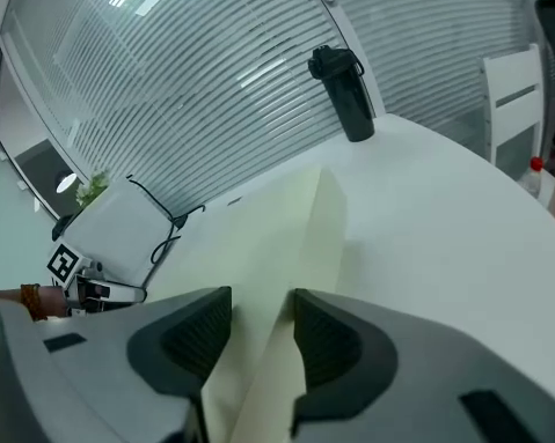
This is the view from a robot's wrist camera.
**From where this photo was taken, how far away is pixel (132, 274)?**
around 36.3 centimeters

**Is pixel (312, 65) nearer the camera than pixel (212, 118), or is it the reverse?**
pixel (312, 65)

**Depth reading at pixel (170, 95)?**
around 37.4 centimeters

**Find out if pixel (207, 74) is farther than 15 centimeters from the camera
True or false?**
true

